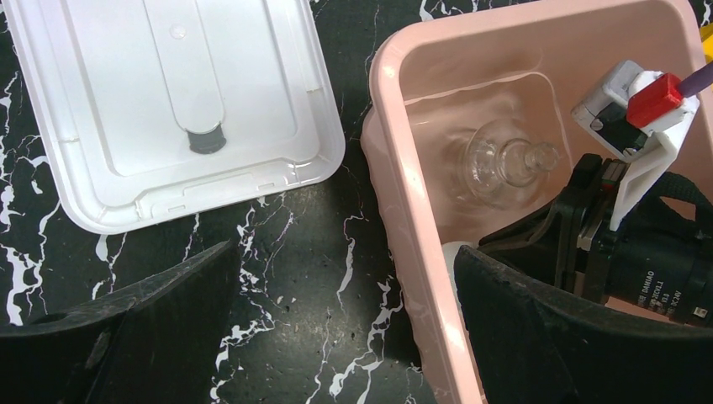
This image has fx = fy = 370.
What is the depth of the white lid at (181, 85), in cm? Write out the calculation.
True size ≈ 22.4 cm
Opposite edges: (38, 123), (319, 50)
Apparent size = √((319 − 38)² + (123 − 50)²) = 290 px
Depth = focal length × true size ÷ apparent size = 370 × 22.4 ÷ 290 = 28.6 cm
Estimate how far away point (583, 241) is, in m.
0.196
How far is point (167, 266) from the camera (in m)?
0.292
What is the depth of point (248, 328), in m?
0.305
